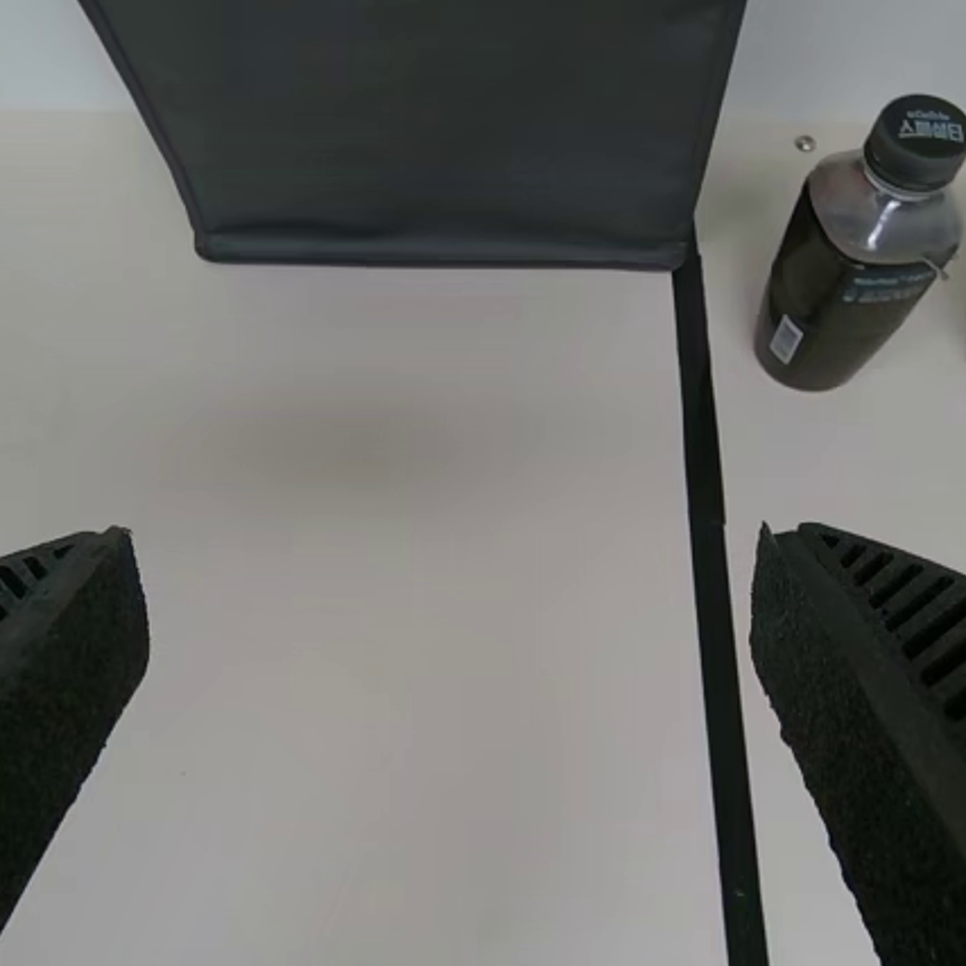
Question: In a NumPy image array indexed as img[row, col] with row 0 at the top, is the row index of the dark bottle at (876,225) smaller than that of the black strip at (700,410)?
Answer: Yes.

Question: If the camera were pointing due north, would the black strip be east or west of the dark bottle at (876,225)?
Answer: West.

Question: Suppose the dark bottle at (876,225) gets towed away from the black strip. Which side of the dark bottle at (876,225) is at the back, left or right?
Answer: Left.

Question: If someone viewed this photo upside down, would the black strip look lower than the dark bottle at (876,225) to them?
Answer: No.

